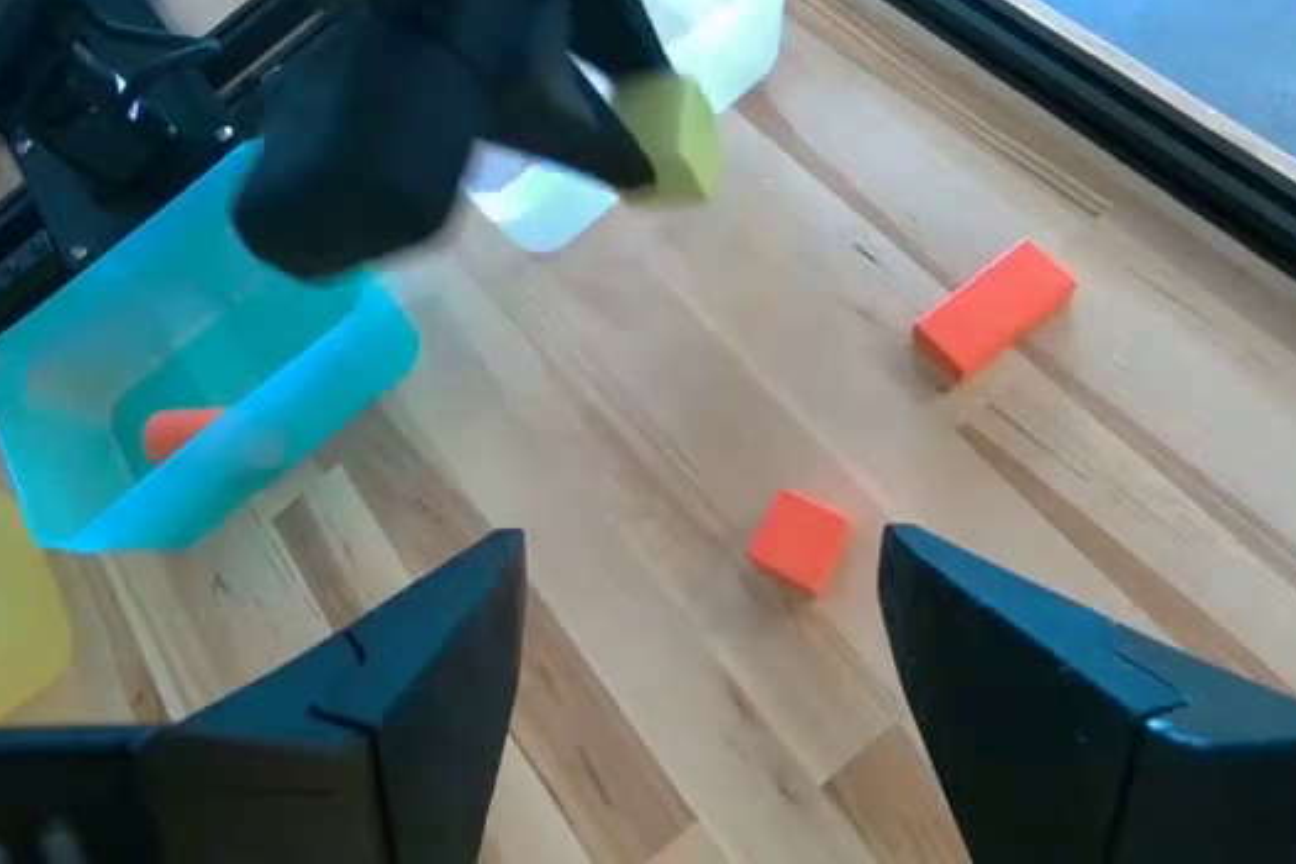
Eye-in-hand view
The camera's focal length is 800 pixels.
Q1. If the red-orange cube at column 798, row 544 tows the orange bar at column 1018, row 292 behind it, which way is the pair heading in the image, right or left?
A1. Left

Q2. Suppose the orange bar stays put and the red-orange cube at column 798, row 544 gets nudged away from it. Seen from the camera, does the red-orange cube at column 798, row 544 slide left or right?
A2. Left

